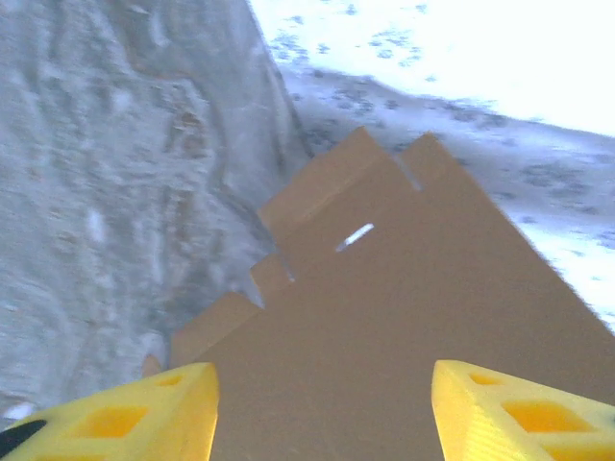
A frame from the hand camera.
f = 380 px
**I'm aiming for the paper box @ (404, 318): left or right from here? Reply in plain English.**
Hmm, right.

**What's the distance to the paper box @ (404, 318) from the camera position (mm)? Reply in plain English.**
Roughly 296 millimeters from the viewpoint.

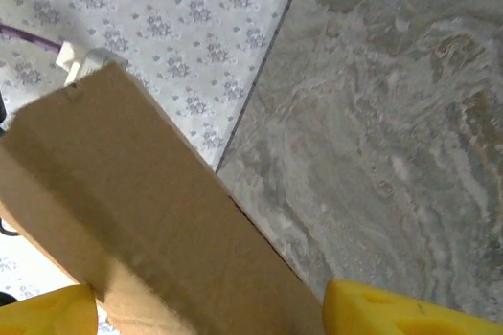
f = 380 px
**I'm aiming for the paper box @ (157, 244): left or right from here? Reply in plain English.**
Hmm, left.

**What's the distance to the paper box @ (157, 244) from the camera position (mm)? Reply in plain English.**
Roughly 79 millimeters from the viewpoint.

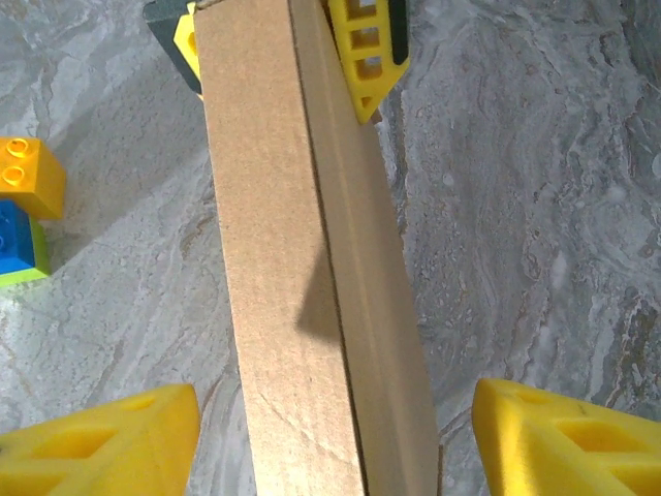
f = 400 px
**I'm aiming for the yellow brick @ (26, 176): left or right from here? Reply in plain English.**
Hmm, left.

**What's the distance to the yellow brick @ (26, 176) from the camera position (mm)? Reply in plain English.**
Roughly 205 millimeters from the viewpoint.

